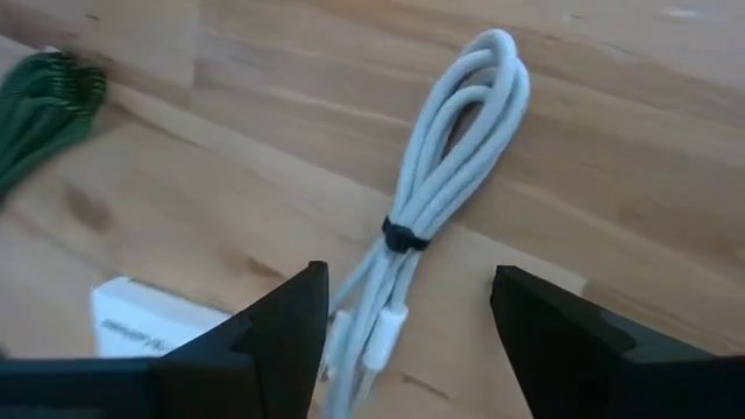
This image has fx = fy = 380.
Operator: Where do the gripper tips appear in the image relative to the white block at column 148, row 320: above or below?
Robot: above
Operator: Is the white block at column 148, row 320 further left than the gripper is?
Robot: yes
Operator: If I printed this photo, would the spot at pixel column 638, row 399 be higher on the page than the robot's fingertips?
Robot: no
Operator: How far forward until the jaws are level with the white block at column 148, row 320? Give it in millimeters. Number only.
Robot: 31
